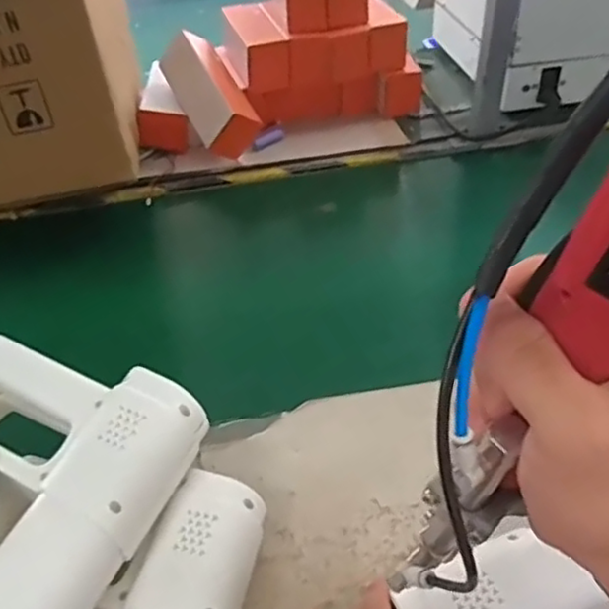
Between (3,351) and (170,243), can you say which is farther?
(170,243)

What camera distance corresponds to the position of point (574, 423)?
7.96 inches

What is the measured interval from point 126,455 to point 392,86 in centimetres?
70.7

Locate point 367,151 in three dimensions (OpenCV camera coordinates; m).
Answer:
(0.087, -0.212, 0.921)

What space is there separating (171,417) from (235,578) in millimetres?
111

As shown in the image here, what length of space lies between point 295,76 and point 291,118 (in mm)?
74

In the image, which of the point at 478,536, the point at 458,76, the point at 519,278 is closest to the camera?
the point at 519,278

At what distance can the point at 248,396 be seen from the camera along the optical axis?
0.953 m

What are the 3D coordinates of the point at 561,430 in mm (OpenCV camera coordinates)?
(79, 39, 204)

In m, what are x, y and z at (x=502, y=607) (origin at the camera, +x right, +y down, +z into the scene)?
(0.117, 0.179, 0.386)

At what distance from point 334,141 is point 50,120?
0.389 meters

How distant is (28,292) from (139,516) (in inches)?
22.46

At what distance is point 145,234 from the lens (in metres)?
0.925

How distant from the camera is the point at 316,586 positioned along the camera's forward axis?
0.457 meters

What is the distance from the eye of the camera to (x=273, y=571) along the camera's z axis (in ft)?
1.525

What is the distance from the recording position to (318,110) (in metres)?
0.994

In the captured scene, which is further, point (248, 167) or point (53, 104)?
point (248, 167)

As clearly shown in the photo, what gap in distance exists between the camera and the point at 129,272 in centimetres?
92.8

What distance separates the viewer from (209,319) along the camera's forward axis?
0.945m

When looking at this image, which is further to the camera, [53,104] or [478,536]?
[53,104]

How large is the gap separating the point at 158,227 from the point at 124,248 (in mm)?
55

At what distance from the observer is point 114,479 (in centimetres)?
39.8

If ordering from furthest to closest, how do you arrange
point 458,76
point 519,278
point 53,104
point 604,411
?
point 458,76
point 53,104
point 519,278
point 604,411
